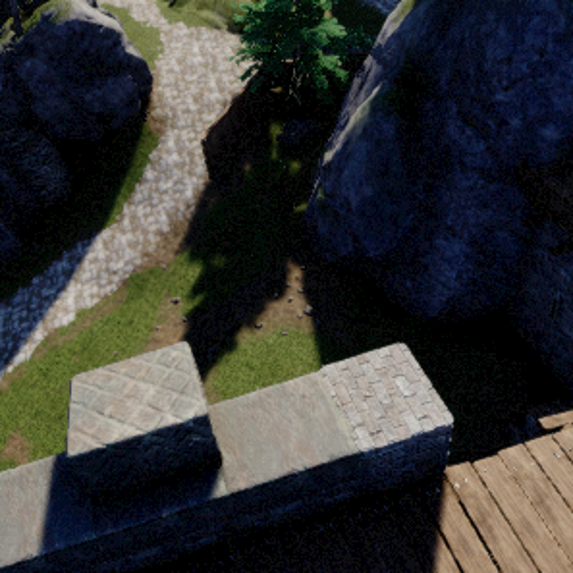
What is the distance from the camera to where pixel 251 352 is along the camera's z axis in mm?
20618

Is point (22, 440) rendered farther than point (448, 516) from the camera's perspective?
Yes

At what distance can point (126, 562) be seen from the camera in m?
6.85

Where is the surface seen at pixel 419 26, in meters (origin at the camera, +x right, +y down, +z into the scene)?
(4.06, -8.10, 19.09)

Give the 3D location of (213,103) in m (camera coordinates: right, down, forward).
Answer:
(-3.27, -8.26, 26.75)

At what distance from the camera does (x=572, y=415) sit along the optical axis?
817 centimetres

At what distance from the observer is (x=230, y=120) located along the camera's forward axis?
980 inches

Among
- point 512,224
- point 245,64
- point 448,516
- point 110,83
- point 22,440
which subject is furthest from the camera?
point 245,64

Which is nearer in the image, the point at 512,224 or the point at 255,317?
the point at 512,224

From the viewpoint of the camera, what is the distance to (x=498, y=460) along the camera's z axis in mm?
7730

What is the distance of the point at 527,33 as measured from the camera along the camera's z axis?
15.6 meters

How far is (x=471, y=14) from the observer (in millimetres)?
17276

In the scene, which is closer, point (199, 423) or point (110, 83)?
point (199, 423)

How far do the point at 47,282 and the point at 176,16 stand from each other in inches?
653

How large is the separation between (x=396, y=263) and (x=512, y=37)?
7.66m

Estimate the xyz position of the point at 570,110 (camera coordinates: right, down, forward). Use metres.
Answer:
(6.58, -4.34, 15.84)

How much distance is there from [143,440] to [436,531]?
3.24 metres

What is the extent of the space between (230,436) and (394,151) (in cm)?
1436

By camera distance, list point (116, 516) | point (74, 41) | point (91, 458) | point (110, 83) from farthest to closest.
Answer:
point (110, 83) → point (74, 41) → point (116, 516) → point (91, 458)

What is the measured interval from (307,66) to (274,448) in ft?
66.6

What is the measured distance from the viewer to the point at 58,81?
21.5m

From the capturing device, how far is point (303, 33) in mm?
23200

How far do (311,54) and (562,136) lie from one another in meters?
11.9
